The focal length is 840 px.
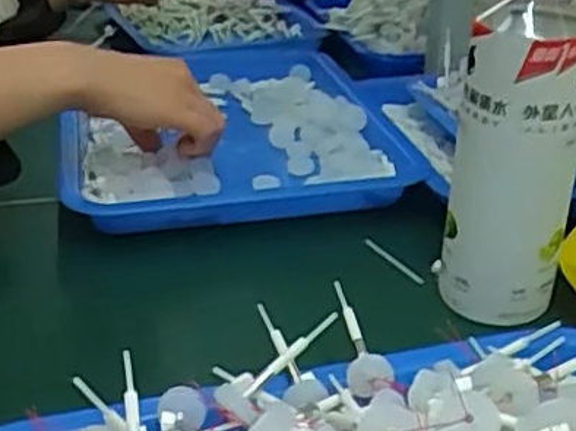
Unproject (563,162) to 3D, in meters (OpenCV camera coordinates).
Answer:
(0.148, -0.028, 0.454)

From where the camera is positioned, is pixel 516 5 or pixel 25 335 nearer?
pixel 516 5

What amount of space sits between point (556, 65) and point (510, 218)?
9.2 centimetres

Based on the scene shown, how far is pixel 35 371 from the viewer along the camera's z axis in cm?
53.8

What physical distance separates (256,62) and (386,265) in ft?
1.27

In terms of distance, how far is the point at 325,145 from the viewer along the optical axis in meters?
0.69

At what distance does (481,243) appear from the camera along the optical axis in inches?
19.11

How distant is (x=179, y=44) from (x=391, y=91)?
329 millimetres

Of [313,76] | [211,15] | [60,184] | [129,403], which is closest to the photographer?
[129,403]

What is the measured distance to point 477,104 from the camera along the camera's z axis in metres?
0.45

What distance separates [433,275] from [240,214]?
0.456ft

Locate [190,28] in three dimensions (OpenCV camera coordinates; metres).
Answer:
(-0.116, -0.224, 1.006)

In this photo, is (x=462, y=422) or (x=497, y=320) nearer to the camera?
(x=462, y=422)

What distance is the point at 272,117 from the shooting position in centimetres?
75.8

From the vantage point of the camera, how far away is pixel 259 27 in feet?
3.36

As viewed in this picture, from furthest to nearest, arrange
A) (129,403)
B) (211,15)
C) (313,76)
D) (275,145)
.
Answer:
(211,15) → (313,76) → (275,145) → (129,403)

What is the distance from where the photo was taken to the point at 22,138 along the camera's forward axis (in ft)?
1.83

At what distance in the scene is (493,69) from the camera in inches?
17.07

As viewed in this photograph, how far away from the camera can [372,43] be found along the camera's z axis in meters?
0.91

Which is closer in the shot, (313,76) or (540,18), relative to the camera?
(540,18)

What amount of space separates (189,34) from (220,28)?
0.179 feet

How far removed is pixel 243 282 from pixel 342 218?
112mm

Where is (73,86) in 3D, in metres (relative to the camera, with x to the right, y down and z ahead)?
(-0.141, -0.085, 0.556)
